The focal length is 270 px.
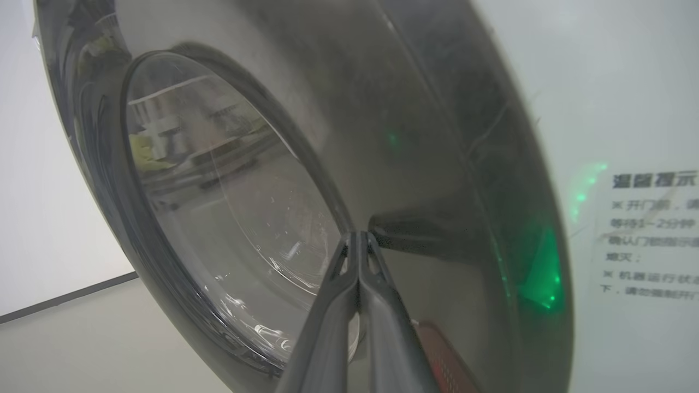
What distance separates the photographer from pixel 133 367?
726 mm

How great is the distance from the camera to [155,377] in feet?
2.211

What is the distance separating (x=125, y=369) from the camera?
2.366 feet

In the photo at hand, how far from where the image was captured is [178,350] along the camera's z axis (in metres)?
0.747

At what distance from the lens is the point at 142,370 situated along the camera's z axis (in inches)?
27.99

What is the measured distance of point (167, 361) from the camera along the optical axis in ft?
2.370

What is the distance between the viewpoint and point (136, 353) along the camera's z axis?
770mm

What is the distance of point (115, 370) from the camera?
2.366 feet
